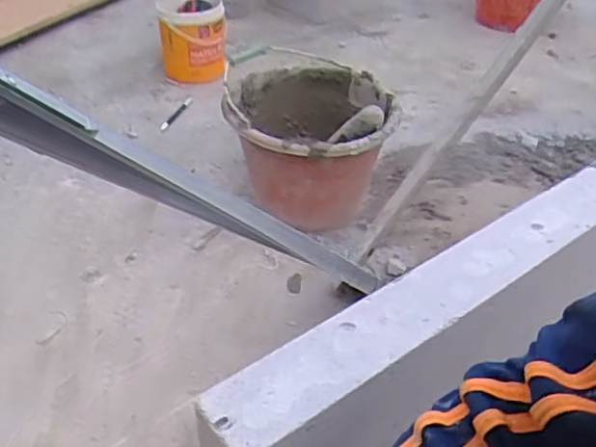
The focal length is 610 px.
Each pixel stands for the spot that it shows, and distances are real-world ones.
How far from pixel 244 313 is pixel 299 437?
39.5 cm

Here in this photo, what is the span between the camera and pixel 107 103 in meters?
1.412

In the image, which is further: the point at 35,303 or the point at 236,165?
the point at 236,165

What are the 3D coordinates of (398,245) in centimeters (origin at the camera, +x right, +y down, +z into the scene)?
(16.5, 3.5, 100.5)

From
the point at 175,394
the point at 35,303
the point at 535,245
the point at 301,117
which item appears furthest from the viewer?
the point at 301,117

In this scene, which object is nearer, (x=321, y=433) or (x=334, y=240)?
(x=321, y=433)

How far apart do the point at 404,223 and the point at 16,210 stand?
673 mm

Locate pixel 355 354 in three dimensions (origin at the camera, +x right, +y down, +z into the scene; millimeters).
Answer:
(52, 118, 555)

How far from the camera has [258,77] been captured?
1.056 m

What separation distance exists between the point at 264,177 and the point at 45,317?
0.381 metres

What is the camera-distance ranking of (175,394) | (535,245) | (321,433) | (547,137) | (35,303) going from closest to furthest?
(321,433)
(535,245)
(175,394)
(35,303)
(547,137)

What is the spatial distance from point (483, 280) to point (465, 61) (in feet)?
3.549

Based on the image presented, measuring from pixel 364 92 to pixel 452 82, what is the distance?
0.500 meters

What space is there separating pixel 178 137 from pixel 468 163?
23.84 inches

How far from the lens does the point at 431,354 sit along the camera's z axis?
58.0 cm

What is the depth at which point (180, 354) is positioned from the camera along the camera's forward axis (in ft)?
2.707

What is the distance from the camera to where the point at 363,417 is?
544mm

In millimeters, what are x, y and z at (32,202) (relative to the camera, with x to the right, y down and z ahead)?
(-472, -37, 1091)

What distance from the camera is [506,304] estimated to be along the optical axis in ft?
2.077

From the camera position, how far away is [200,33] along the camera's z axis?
4.628 feet

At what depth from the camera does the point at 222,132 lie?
4.122 ft

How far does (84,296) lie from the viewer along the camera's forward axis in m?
0.913

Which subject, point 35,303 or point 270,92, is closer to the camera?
point 35,303
